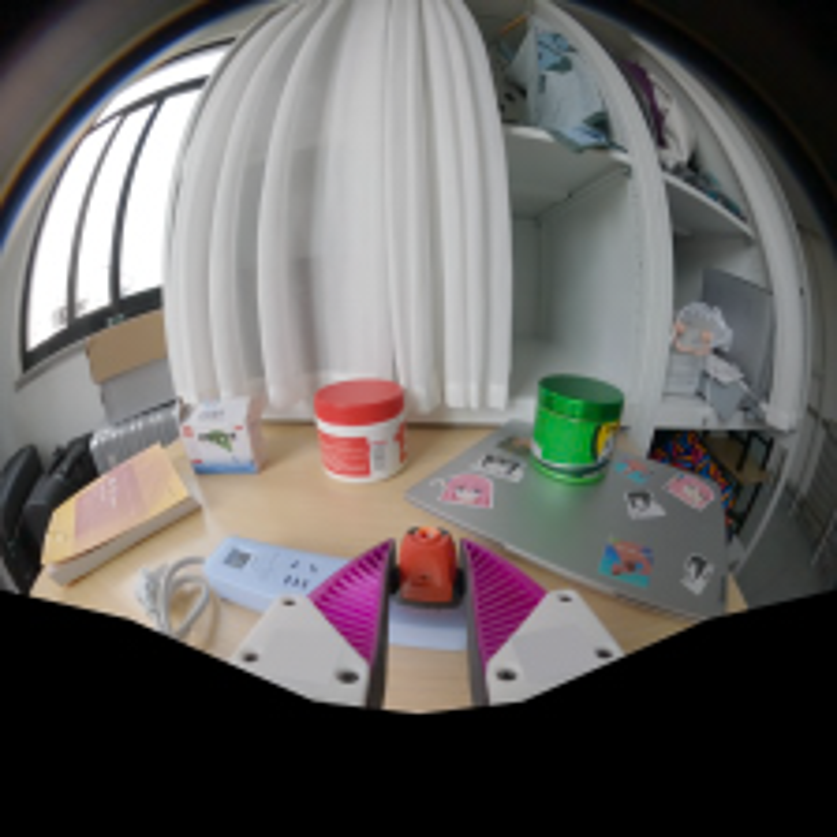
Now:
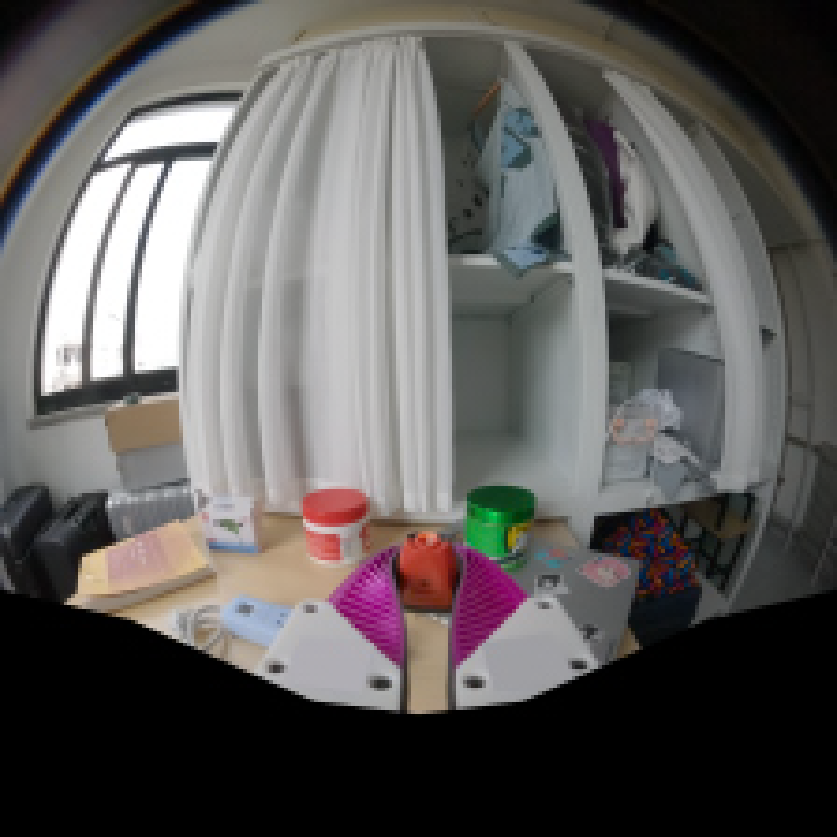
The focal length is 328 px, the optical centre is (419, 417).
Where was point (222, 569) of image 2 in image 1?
[210, 500]
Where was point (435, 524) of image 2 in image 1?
[484, 426]
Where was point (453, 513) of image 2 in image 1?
[509, 412]
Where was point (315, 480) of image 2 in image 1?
[331, 373]
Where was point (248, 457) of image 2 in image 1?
[244, 351]
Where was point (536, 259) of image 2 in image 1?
[594, 141]
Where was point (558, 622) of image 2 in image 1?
on the gripper
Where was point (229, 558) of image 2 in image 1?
[220, 483]
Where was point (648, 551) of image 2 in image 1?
hidden
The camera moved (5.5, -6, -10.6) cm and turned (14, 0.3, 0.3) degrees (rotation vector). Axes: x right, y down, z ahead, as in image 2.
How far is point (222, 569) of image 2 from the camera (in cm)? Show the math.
In image 1: (210, 500)
Lens distortion: too large to triangulate
Estimated depth ≈ 37.2 cm
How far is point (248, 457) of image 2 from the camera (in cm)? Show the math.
In image 1: (244, 351)
Lens distortion: too large to triangulate
Estimated depth ≈ 50.1 cm
